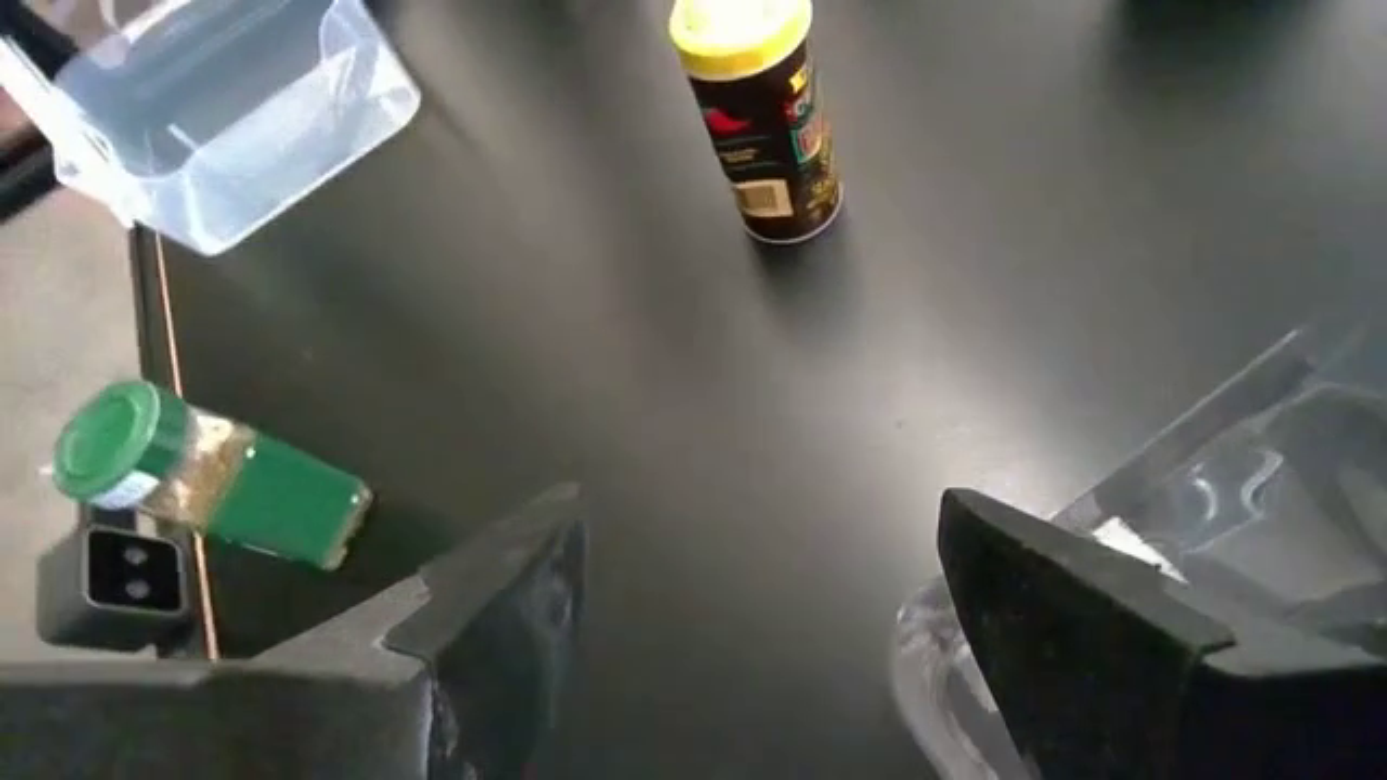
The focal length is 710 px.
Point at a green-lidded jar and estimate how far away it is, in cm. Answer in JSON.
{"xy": [161, 458], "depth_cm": 25.1}
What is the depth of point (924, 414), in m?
0.279
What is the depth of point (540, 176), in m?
0.411
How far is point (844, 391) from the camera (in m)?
0.294
